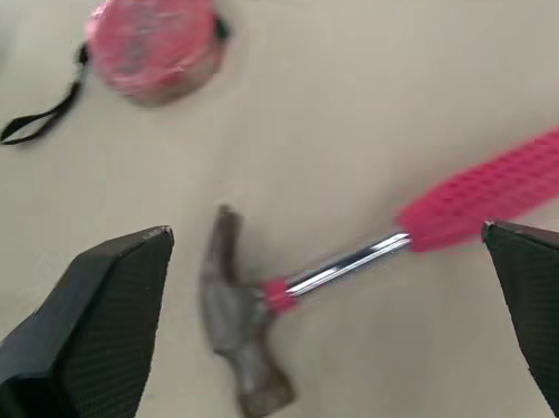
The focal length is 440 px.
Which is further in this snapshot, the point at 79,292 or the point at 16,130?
the point at 16,130

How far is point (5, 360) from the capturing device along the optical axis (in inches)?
2.28

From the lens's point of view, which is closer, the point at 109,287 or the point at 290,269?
the point at 109,287

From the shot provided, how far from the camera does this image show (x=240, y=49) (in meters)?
0.194

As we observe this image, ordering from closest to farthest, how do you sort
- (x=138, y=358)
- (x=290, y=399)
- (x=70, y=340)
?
(x=70, y=340) < (x=138, y=358) < (x=290, y=399)

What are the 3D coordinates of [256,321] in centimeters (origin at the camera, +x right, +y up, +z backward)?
(-0.8, -3.7, -14.4)

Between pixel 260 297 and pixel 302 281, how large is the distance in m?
0.015

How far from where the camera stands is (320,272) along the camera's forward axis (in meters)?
0.147

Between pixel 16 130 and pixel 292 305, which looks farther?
pixel 16 130

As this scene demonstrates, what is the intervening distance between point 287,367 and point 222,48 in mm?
138

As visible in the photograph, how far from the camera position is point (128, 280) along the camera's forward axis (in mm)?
76

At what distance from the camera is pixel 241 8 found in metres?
0.199

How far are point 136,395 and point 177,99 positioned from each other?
0.144 m

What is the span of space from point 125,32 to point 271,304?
0.135 m

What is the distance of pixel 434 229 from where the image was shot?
13.4cm

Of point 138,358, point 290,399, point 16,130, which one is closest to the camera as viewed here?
point 138,358

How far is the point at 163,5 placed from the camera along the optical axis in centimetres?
19.0

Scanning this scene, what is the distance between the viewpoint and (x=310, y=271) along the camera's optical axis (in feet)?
0.488

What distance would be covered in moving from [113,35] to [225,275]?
122mm

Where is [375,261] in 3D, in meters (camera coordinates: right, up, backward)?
(0.031, -0.017, -0.144)

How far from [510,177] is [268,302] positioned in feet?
0.283

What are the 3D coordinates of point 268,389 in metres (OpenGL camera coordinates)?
(-0.003, -0.055, -0.135)

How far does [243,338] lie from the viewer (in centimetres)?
14.1
